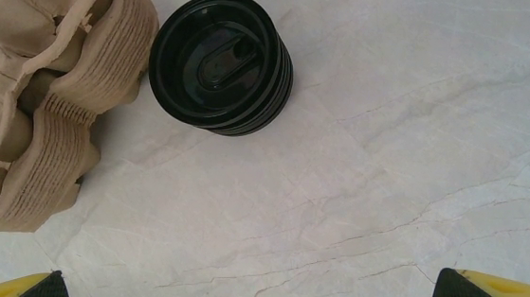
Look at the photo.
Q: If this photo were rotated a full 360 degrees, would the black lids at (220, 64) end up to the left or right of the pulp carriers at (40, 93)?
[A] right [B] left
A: [A]
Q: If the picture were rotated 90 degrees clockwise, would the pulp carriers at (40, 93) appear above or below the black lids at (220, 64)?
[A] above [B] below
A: [A]
